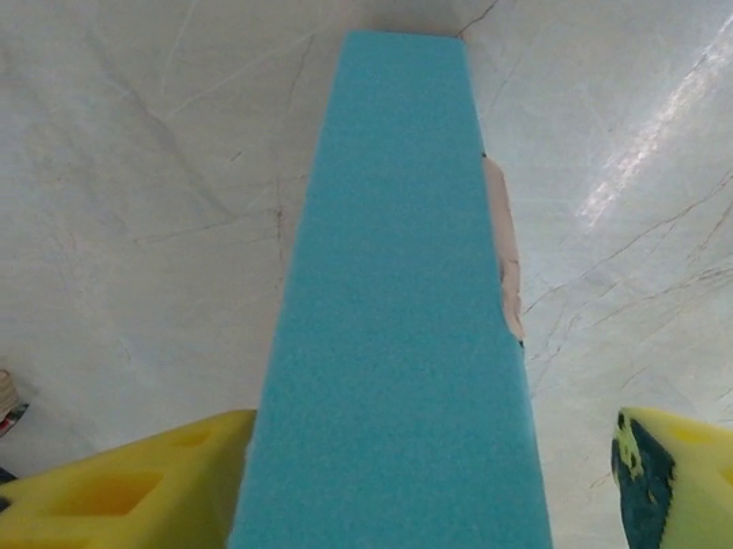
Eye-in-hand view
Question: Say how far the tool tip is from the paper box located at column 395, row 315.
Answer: Approx. 0.032 metres

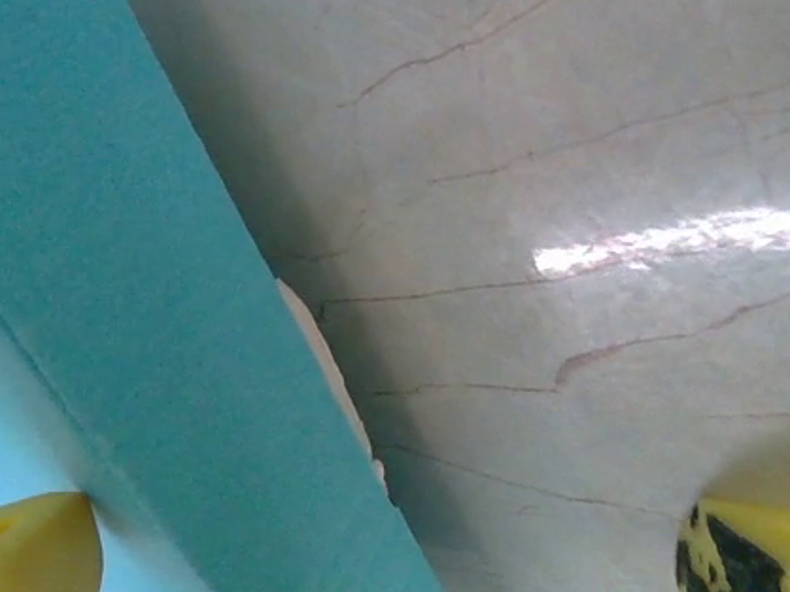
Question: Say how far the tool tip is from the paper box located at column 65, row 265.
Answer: Approx. 0.051 metres

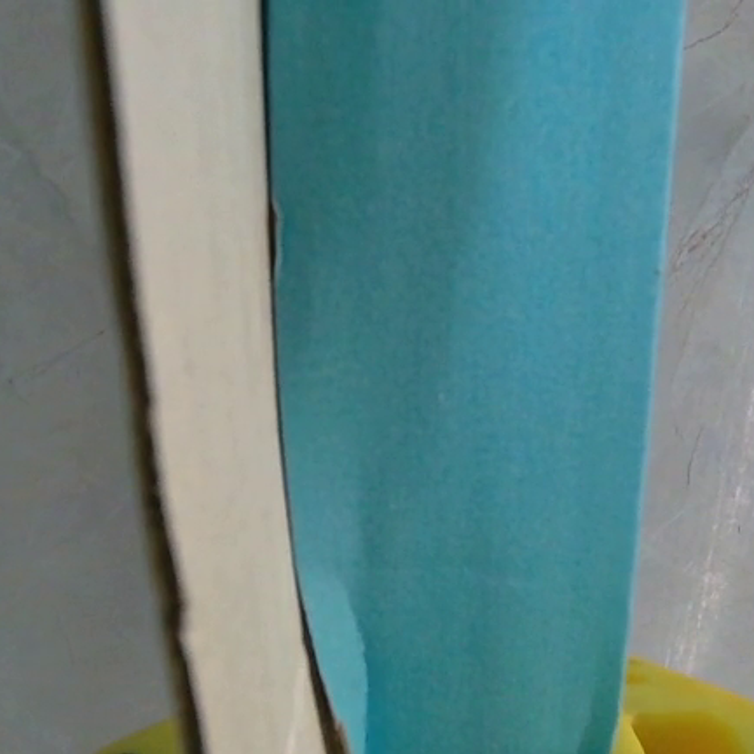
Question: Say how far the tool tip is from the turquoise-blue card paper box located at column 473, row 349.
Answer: Approx. 0.060 metres

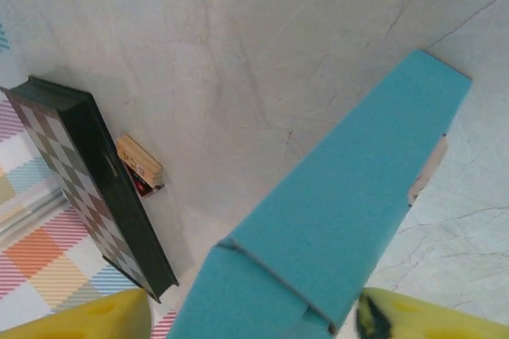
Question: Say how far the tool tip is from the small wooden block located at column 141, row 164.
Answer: Approx. 0.323 metres

